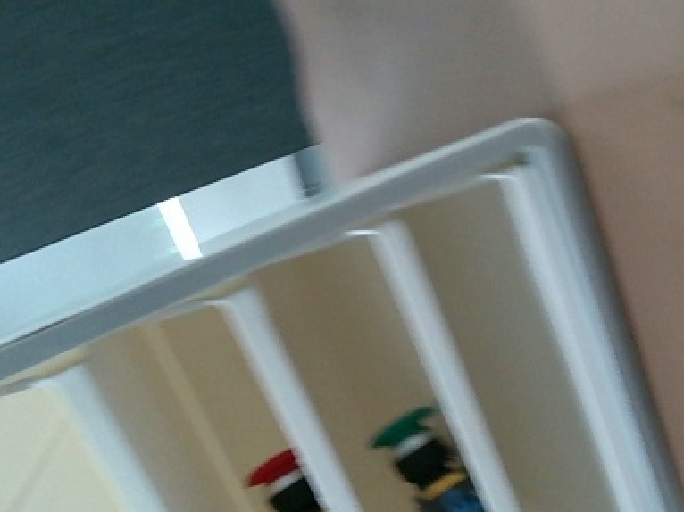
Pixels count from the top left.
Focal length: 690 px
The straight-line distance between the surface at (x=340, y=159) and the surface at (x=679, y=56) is 18.9 inches.
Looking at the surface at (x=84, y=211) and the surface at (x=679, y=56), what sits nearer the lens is the surface at (x=679, y=56).
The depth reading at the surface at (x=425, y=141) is 18.2 inches.
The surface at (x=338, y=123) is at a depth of 25.2 inches.
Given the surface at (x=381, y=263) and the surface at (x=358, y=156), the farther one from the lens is the surface at (x=358, y=156).
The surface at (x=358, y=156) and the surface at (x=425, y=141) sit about 6.5 inches from each other.
